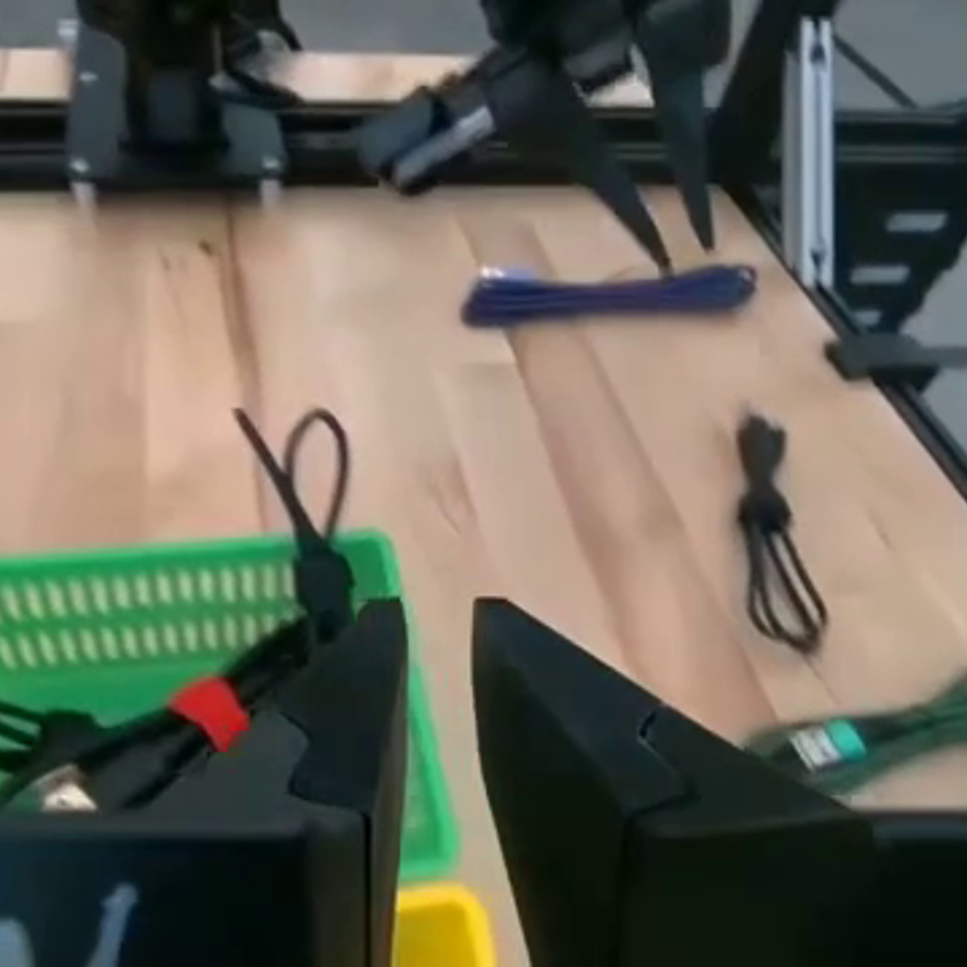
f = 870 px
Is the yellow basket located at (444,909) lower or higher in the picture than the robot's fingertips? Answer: In the picture, the yellow basket located at (444,909) appears lower than the robot's fingertips.
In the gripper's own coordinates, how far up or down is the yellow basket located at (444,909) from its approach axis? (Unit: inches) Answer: You'd move 4.7 in down.
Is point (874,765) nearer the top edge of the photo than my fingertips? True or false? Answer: False.
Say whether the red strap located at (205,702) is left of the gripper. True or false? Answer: True.
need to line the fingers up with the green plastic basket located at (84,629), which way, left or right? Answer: Should be left.
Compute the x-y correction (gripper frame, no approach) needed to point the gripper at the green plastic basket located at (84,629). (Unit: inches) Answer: Shift 4.2 in left and 3.5 in down.
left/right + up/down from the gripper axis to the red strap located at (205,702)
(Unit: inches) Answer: Move 2.3 in left and 3.7 in down.
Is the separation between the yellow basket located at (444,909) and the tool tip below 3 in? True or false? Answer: False.
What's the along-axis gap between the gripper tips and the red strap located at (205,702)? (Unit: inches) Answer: Approx. 5.1 in.
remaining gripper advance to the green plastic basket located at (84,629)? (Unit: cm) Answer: 16.5 cm ahead.
